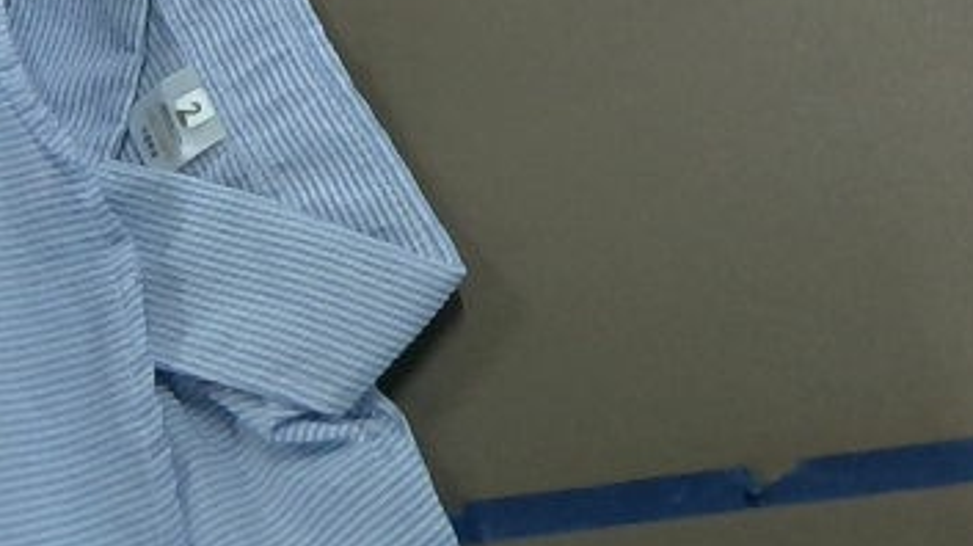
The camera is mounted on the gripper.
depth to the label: 35 cm
